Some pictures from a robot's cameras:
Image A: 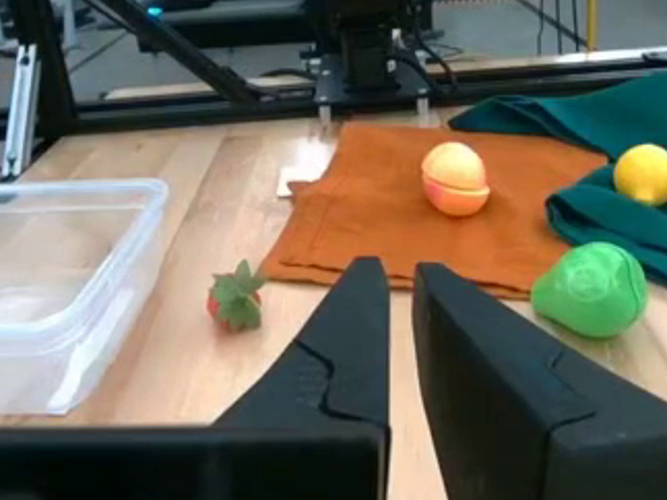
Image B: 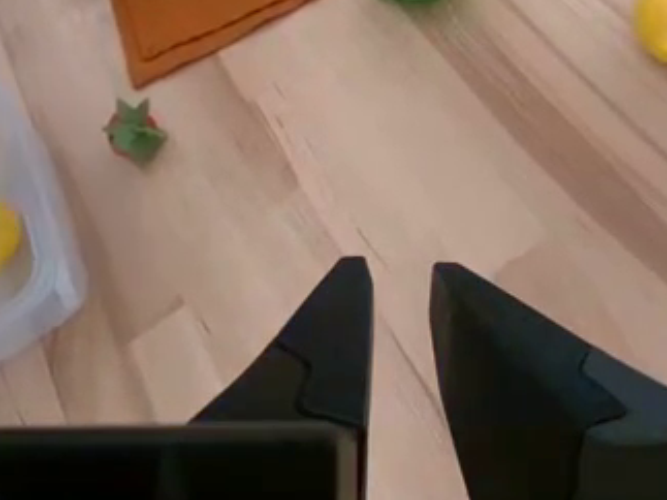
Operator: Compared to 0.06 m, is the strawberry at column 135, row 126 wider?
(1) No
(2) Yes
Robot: 1
